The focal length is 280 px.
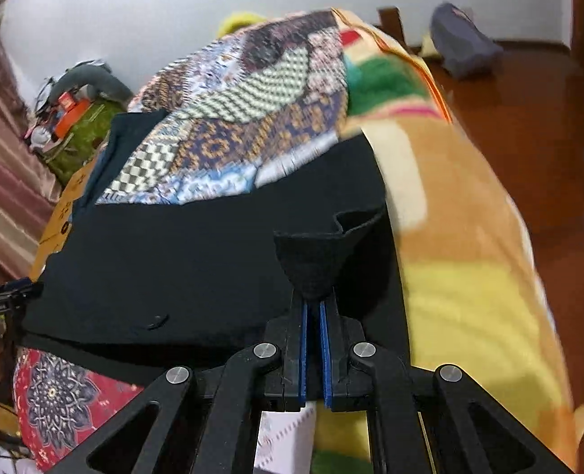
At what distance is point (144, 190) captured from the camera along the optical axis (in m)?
0.37

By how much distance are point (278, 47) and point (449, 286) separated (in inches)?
23.76

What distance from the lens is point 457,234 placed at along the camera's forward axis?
0.521ft

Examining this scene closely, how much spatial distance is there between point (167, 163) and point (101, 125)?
59.81 inches

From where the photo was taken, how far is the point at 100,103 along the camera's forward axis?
1.34m

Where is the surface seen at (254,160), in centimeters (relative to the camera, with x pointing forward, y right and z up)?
(33.5, -4.8, 9.5)

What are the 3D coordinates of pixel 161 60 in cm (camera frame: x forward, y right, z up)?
(131.0, -82.0, 106.7)

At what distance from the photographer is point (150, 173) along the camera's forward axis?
40.1 cm

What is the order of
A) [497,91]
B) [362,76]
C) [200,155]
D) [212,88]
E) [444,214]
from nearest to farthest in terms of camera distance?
1. [444,214]
2. [362,76]
3. [200,155]
4. [212,88]
5. [497,91]

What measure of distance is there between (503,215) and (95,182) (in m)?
0.76

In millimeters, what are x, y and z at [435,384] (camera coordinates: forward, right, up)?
(62, 39, -42)

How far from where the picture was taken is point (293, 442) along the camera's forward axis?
0.361 ft

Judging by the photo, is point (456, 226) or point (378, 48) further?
point (378, 48)

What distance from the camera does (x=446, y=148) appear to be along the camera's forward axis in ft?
0.64

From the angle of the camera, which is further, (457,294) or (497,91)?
(497,91)

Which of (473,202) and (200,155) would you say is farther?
(200,155)

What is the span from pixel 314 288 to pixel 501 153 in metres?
1.04

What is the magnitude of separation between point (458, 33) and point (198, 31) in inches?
54.26

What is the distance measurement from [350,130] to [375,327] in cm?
18.0

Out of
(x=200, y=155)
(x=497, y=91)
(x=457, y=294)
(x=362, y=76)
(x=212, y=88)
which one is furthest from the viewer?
(x=497, y=91)

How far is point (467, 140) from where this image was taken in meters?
0.21

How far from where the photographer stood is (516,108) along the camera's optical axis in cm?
82.1

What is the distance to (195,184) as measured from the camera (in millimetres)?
349
